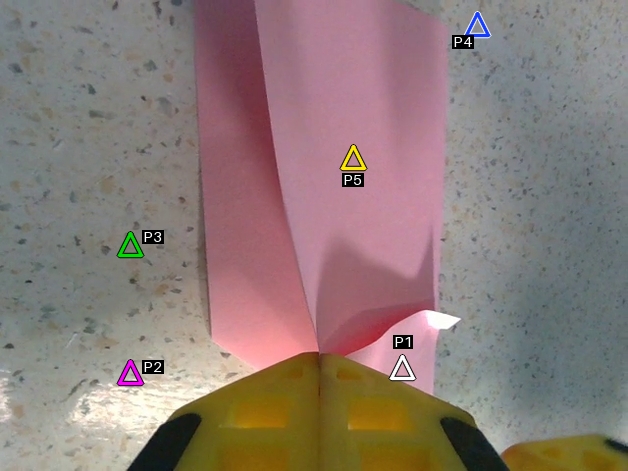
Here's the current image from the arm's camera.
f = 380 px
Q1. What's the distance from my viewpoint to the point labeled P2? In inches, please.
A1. 4.2 in.

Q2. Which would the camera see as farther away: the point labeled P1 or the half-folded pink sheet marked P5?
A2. Farther: the point labeled P1

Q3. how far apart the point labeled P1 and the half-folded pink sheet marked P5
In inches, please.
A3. My estimate is 3.5 in.

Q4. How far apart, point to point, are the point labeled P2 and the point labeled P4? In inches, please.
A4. roughly 7.0 in

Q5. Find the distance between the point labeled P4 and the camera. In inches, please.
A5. The depth is 6.0 in.

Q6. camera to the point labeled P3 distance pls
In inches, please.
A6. 4.0 in.

